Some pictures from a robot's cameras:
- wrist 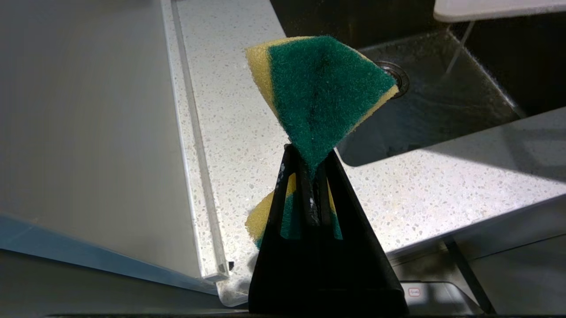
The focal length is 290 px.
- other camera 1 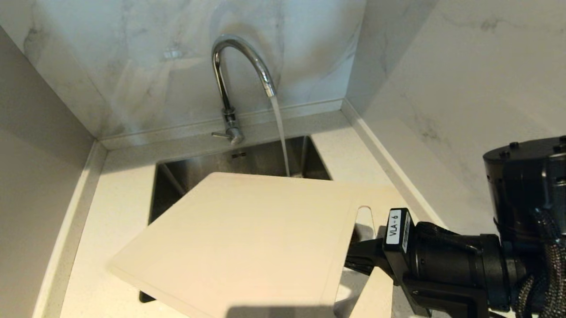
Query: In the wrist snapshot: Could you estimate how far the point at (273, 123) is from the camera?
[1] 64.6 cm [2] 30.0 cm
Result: 2
